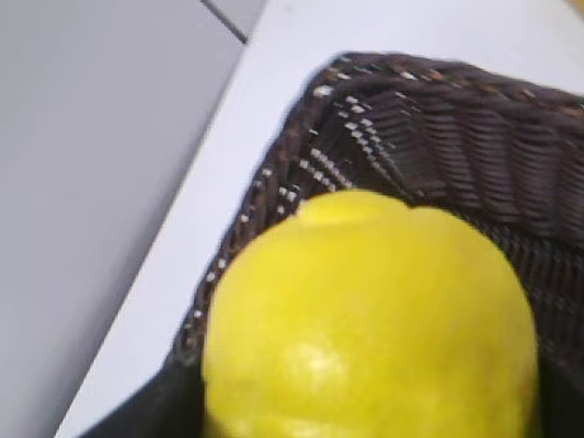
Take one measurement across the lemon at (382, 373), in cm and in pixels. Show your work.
Real span ~ 5.7 cm
Edges: (202, 373), (537, 373)
Apparent span = 537 - 202 = 335 px
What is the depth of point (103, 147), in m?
0.45
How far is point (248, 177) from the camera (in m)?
0.45
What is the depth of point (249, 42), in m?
0.50
